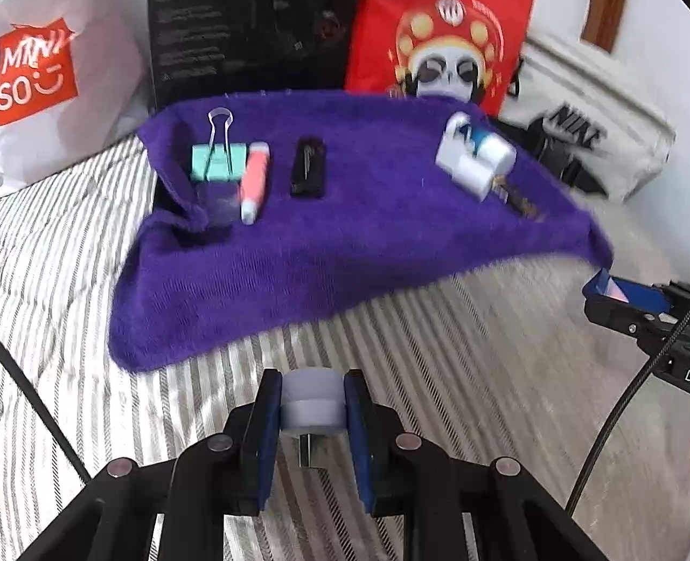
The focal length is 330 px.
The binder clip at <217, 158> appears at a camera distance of 9 in.
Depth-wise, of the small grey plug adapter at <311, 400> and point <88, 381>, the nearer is the small grey plug adapter at <311, 400>.
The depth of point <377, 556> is 4 in.
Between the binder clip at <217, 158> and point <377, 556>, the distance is 10 in.
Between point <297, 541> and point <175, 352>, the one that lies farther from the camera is point <175, 352>.
